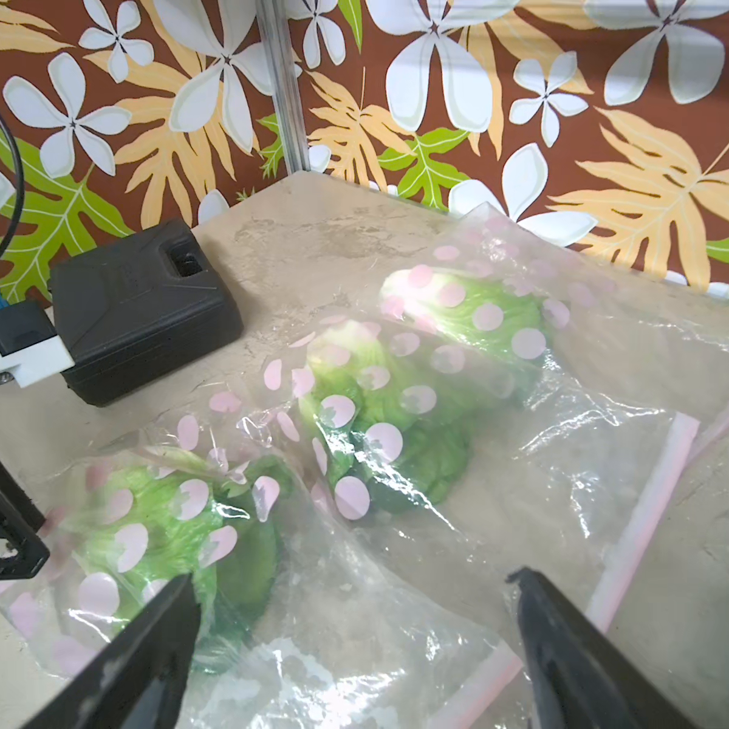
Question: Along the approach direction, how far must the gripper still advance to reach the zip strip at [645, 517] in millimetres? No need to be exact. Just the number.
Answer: 171

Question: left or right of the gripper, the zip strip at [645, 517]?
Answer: right

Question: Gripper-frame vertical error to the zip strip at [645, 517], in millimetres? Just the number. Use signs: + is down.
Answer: 152

